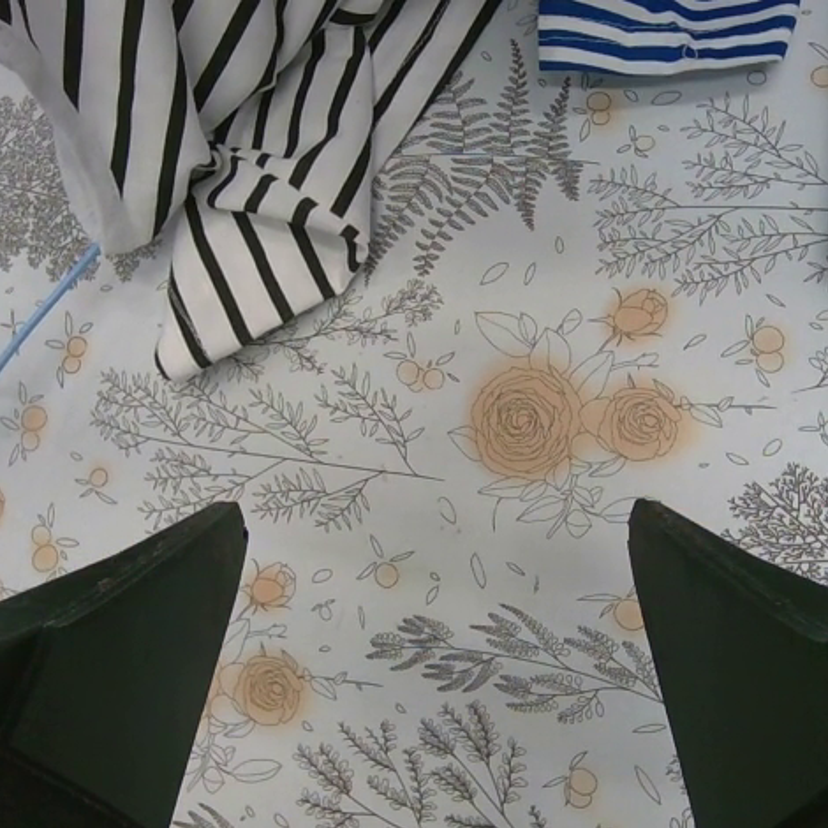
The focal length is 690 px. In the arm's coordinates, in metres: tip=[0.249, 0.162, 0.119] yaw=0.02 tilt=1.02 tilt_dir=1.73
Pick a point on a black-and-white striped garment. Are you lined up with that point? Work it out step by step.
Black-and-white striped garment: at (235, 122)
Where the gripper would land if lowered vertically: (504, 520)
Gap right in the image ≈ -0.106 m
Gap up in the image ≈ 0.160 m
Image right, in the arm's axes = (cos(yaw), sin(yaw)) = (cos(0.02), sin(0.02)) = (1.000, 0.020)
Image up, in the arm's axes = (-sin(yaw), cos(yaw)) = (-0.020, 1.000)
Move = gap right × image right + gap up × image up = -0.106 × (1.000, 0.020) + 0.160 × (-0.020, 1.000) = (-0.109, 0.158) m
Target = tip + move = (0.249, 0.162) + (-0.109, 0.158) = (0.140, 0.320) m
Distance to move = √((-0.109)² + 0.158²) = 0.192 m
Lined up (within 0.02 m)? 0.192 ≥ 0.02, so no
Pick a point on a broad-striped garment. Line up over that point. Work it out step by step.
Broad-striped garment: at (610, 36)
Where the gripper would land if lowered vertically: (504, 520)
Gap right in the image ≈ 0.042 m
Gap up in the image ≈ 0.164 m
Image right, in the arm's axes = (cos(yaw), sin(yaw)) = (cos(0.02), sin(0.02)) = (1.000, 0.020)
Image up, in the arm's axes = (-sin(yaw), cos(yaw)) = (-0.020, 1.000)
Move = gap right × image right + gap up × image up = 0.042 × (1.000, 0.020) + 0.164 × (-0.020, 1.000) = (0.039, 0.165) m
Target = tip + move = (0.249, 0.162) + (0.039, 0.165) = (0.288, 0.327) m
Distance to move = √(0.039² + 0.165²) = 0.170 m
Already lined up (within 0.02 m)? 0.170 ≥ 0.02, so no
